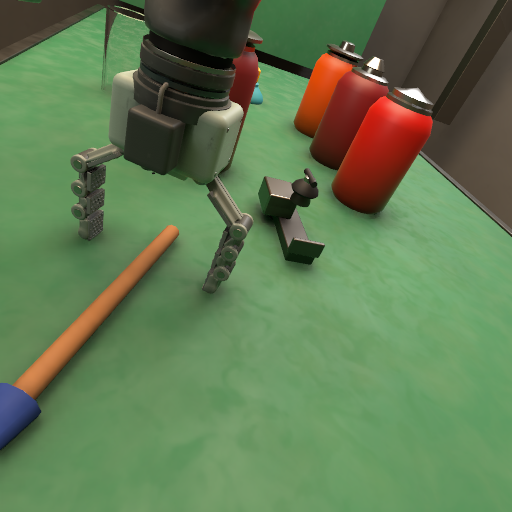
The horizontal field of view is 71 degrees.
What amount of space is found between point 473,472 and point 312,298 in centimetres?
19.4

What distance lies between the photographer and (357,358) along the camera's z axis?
1.098 feet

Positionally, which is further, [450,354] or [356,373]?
[450,354]

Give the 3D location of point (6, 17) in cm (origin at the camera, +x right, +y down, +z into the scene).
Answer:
(-141.4, -135.2, 202.8)

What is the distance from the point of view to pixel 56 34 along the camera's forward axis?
0.822 metres

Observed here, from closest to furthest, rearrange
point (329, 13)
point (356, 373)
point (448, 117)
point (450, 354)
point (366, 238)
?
point (356, 373) < point (450, 354) < point (366, 238) < point (329, 13) < point (448, 117)

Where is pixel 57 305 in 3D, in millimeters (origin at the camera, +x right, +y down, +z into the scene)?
(-153, 38, 275)

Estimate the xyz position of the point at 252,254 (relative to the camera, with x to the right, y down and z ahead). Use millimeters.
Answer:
(-4, -2, 408)

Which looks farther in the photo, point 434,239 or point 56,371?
point 434,239

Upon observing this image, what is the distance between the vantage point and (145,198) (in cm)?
42.6

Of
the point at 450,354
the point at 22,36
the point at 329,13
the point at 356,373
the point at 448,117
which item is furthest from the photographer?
the point at 22,36

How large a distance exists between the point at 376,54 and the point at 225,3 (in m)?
2.634

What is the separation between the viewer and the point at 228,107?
0.252m

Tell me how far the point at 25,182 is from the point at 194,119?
0.247 m

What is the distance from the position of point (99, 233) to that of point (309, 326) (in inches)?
8.87

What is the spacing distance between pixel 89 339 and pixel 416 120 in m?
0.494

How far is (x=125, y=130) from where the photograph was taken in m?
0.253

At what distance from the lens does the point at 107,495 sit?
7.65 inches

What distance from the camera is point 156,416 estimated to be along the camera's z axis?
0.771 ft

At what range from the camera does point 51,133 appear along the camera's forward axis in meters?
0.472

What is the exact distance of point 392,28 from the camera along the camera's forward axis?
2308mm

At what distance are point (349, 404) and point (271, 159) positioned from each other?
0.471 meters

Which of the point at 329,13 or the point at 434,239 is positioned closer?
the point at 434,239
